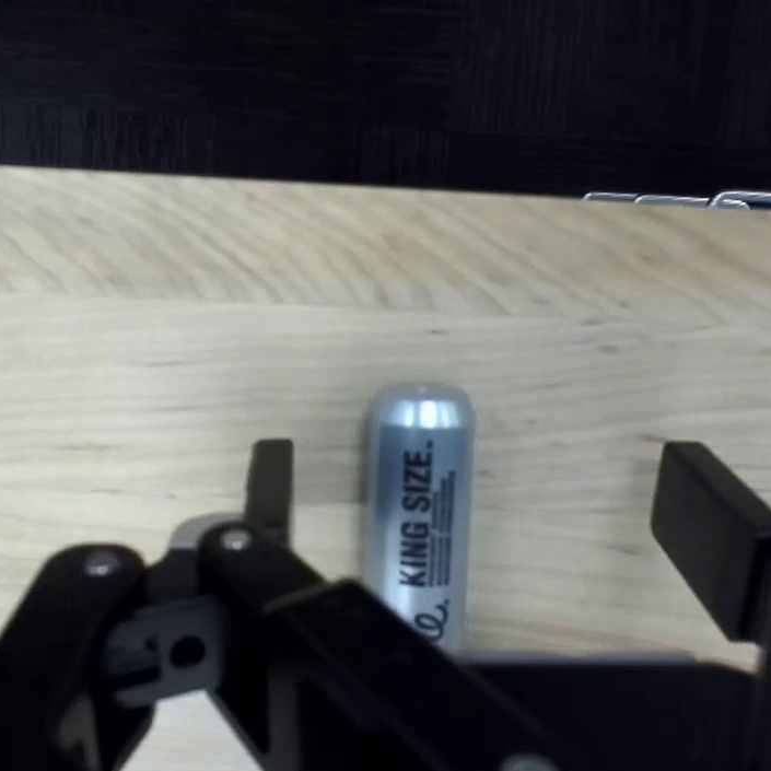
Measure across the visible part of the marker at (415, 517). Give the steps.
Real span: about 2.1 cm
Opposite edges: (362, 515), (469, 519)
Span in the image = sqrt((469 - 362)^2 + (519 - 515)^2) = 107 px
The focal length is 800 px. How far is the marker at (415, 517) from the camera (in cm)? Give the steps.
Distance = focal length * real span / span in the image = 800 * 2.1 / 107 = 15.7 cm
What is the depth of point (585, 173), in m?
0.973
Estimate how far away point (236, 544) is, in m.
0.116
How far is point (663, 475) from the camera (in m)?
0.162
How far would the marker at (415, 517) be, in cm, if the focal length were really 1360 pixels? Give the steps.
Distance = focal length * real span / span in the image = 1360 * 2.1 / 107 = 26.7 cm
